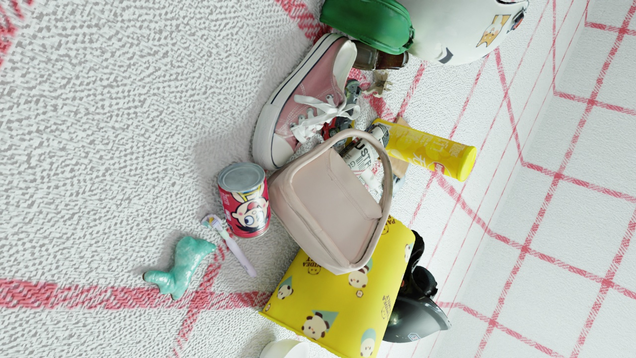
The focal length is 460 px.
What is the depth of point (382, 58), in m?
0.780
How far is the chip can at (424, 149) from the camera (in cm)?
90.8
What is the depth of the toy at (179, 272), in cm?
61.4
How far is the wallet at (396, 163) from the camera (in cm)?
105.4
